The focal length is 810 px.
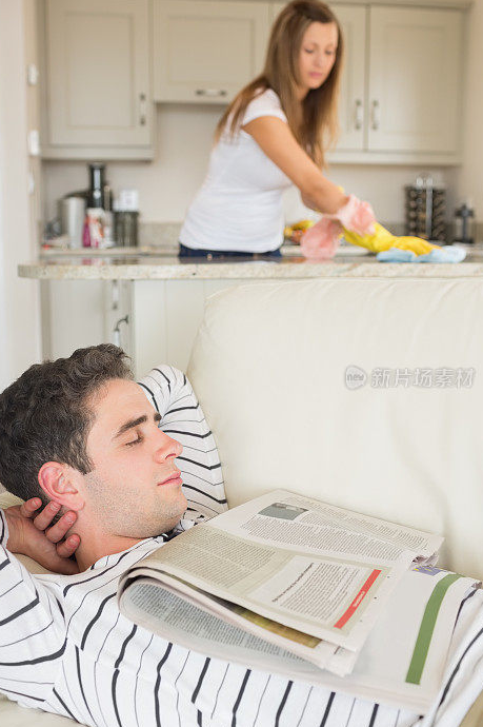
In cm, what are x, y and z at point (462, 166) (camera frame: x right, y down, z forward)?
(132, -117, 485)

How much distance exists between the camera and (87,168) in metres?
4.65

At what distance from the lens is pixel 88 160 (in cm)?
465

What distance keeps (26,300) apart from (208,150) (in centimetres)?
168

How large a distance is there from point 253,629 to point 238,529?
1.03ft

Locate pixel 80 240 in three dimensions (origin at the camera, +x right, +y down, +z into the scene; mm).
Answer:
(-891, -678, 4470)

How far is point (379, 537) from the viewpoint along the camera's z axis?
3.80 feet

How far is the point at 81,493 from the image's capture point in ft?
3.69

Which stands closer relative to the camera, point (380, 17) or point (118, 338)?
point (118, 338)

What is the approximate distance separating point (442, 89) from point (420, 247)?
9.20 feet

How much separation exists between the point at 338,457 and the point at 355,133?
3669mm

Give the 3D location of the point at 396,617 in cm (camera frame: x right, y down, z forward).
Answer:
(18, 30, 95)

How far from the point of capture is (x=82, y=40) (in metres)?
4.33

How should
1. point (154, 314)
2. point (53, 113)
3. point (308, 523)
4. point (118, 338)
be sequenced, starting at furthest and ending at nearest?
1. point (53, 113)
2. point (118, 338)
3. point (154, 314)
4. point (308, 523)

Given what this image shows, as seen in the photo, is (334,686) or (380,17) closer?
(334,686)

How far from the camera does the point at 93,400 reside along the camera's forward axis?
1.15 metres

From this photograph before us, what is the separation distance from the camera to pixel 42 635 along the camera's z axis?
0.93 meters

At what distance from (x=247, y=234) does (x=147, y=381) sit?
4.21 ft

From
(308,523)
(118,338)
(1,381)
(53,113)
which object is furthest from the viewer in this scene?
(53,113)

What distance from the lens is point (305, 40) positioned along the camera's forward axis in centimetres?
235

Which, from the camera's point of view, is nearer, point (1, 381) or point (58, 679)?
point (58, 679)

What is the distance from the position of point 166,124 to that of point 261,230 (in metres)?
2.50

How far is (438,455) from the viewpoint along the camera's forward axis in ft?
4.17
